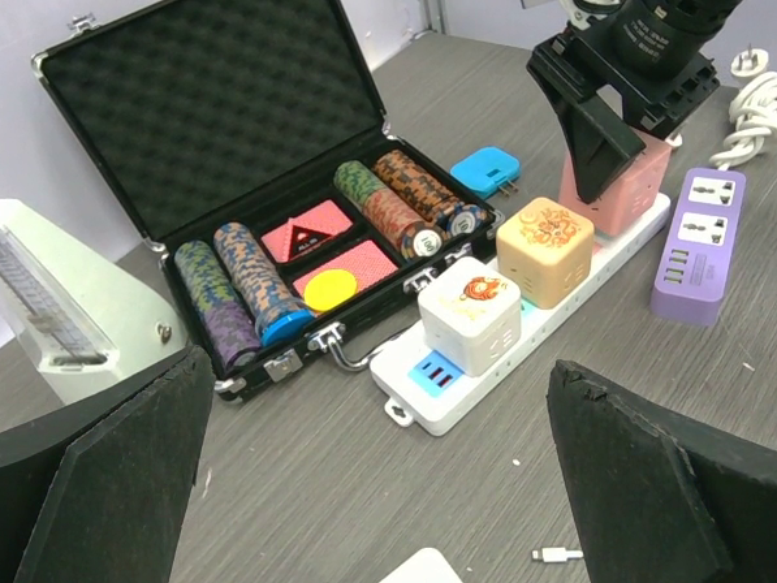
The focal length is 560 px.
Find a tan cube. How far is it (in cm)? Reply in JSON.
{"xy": [547, 237], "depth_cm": 41.6}
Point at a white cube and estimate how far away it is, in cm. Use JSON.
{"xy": [470, 302], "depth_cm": 39.3}
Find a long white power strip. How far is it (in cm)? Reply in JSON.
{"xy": [435, 393], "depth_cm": 42.2}
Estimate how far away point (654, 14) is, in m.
0.331
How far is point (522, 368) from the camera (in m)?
0.452
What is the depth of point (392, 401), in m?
0.454
